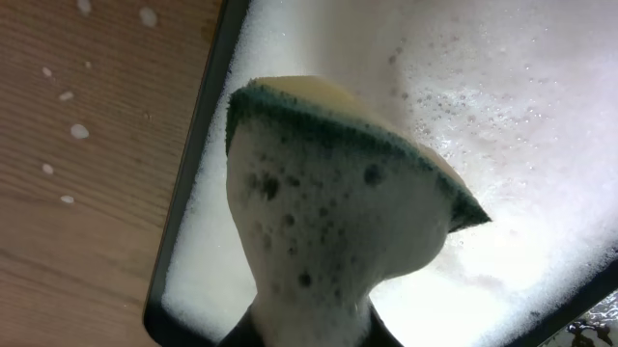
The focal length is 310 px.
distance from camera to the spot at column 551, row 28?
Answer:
~105 mm.
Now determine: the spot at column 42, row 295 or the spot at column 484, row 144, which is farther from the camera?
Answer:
The spot at column 42, row 295.
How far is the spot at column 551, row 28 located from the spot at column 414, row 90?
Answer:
~47 mm.
